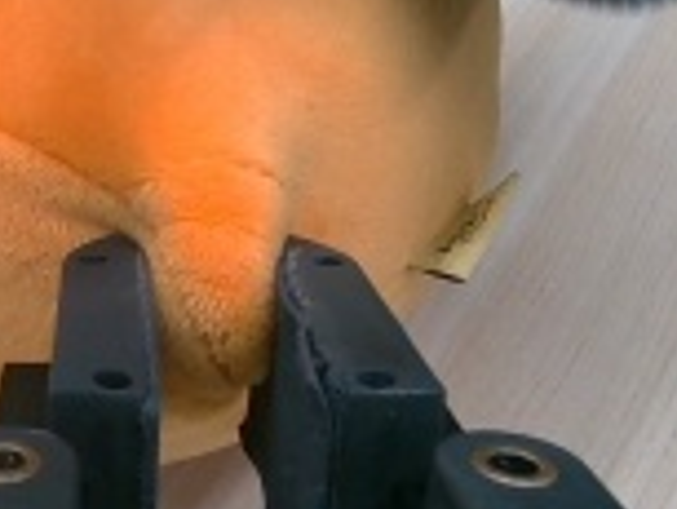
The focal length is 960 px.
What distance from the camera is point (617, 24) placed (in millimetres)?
279

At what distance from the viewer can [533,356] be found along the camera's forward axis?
0.196 meters

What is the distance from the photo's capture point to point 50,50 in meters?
0.102

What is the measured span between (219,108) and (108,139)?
11mm

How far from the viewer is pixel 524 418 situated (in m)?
0.186

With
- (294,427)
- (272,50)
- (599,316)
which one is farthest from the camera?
(599,316)

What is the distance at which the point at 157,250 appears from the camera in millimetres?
90

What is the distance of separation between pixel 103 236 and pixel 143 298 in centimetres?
1.3

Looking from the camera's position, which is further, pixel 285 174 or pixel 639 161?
pixel 639 161

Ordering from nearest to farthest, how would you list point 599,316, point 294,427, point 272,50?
point 294,427
point 272,50
point 599,316

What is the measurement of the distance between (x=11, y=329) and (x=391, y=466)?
0.044 metres

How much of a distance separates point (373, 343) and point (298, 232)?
0.071 ft

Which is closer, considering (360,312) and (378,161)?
(360,312)

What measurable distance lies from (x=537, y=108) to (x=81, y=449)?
19.8 cm

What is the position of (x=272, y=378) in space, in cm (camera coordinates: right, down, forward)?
(-0.6, 1.2, 9.0)

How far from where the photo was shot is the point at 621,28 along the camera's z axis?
27.8 cm

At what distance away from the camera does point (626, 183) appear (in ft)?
0.768

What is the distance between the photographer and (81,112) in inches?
3.52

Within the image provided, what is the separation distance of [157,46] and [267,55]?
12 millimetres

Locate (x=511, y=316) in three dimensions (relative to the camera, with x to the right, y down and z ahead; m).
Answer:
(0.033, 0.012, 0.202)

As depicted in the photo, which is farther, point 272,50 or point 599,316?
point 599,316

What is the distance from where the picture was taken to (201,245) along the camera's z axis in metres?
0.088

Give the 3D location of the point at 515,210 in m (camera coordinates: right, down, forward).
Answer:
(0.037, -0.010, 0.224)
